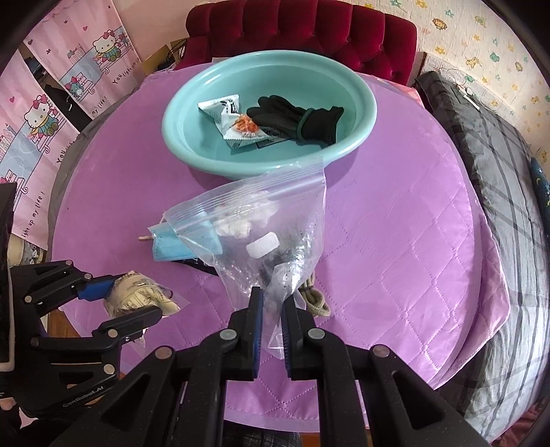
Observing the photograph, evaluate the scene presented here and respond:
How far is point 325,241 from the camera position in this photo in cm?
24.4

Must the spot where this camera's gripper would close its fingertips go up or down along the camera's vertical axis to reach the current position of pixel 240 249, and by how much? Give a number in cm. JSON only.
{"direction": "up", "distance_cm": 3.0}

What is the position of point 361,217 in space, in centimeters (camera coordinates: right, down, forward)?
(11.3, -2.6, 24.7)

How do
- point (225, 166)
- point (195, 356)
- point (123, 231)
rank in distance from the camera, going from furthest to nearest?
point (123, 231) > point (225, 166) > point (195, 356)

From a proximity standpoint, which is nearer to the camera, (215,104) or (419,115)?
(215,104)

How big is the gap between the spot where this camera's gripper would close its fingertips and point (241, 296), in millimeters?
22

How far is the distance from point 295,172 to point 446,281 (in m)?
0.25

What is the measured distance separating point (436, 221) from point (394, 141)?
0.479 feet

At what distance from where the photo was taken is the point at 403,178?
10.08 inches

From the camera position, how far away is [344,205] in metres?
0.26

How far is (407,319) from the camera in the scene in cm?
20.2

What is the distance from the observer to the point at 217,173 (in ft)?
0.59

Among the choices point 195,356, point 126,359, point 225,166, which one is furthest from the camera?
point 126,359

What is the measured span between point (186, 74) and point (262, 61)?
0.27 metres

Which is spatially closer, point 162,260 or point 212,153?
point 162,260

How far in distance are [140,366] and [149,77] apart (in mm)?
671

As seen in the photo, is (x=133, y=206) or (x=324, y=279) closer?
(x=324, y=279)

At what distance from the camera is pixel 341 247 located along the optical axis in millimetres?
239

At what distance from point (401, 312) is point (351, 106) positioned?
0.27m

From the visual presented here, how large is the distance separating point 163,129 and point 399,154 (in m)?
0.34

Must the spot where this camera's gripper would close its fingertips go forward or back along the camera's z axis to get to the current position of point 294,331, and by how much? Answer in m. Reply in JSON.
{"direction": "back", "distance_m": 0.048}

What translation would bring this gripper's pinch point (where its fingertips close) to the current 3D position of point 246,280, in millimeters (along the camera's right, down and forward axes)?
(-17, -9, 6)

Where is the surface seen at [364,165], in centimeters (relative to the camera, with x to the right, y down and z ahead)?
(13.4, -10.5, 26.9)

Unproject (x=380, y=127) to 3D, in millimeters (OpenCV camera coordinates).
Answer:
(185, -190, 289)

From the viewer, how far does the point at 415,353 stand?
187mm

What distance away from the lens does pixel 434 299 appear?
202 mm

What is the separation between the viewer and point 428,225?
0.23 m
